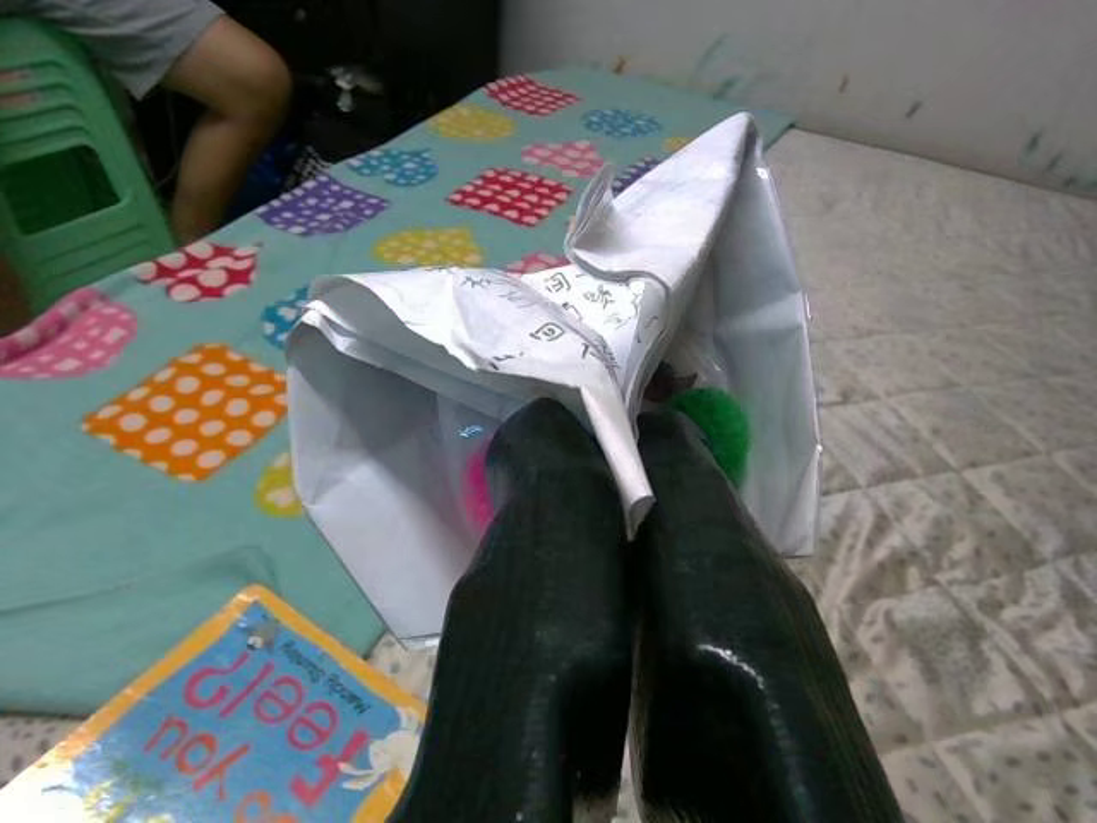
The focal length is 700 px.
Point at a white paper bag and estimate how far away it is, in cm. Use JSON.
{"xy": [413, 360], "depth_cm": 10.9}
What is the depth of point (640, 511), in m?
0.071
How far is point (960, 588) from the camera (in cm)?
48.8
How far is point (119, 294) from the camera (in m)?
0.686
